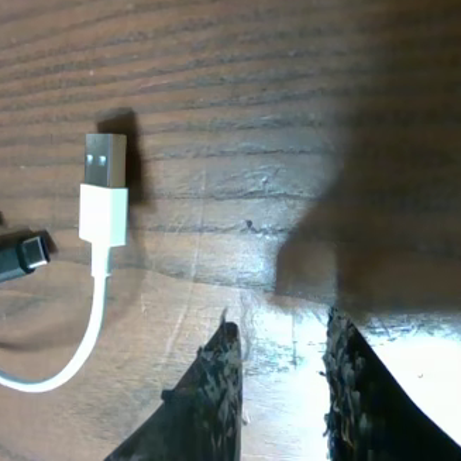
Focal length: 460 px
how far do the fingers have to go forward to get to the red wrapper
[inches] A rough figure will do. The camera can't see the red wrapper from here.
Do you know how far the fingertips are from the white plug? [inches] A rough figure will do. About 2 inches
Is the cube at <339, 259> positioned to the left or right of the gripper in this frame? I can't spot any cube.
